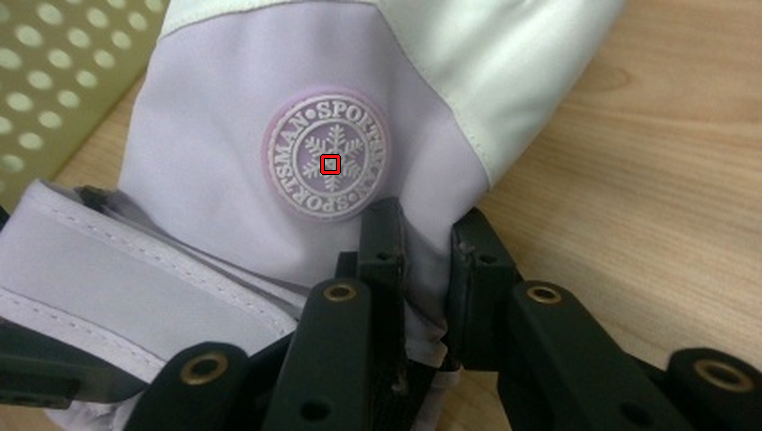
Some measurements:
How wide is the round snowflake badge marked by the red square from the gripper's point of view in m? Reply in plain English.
The round snowflake badge marked by the red square: about 0.027m.
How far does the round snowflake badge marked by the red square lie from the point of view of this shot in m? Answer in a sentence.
The depth is 0.089m.
